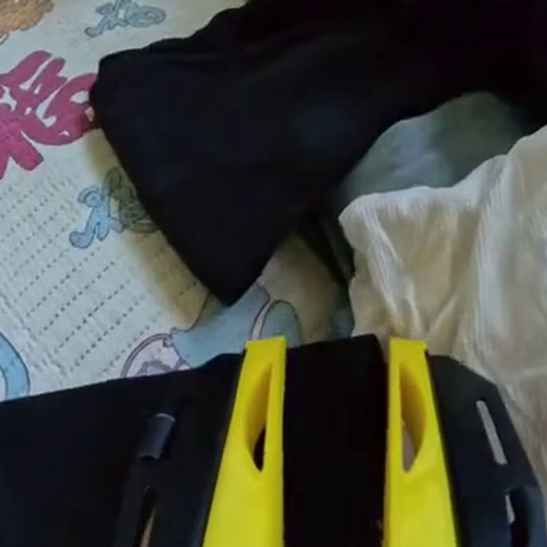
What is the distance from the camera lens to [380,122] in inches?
12.39

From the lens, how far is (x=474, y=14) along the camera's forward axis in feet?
0.96

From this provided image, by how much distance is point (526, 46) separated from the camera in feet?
0.91

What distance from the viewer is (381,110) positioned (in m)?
0.32
